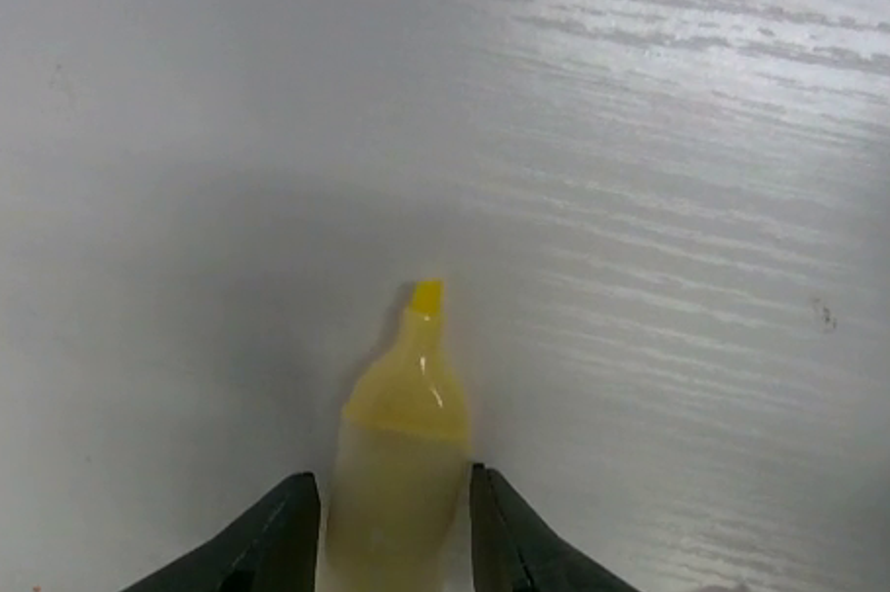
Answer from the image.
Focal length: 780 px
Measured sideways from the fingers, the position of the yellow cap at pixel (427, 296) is seven millimetres to the right.
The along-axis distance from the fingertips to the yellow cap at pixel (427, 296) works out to twenty-two millimetres.
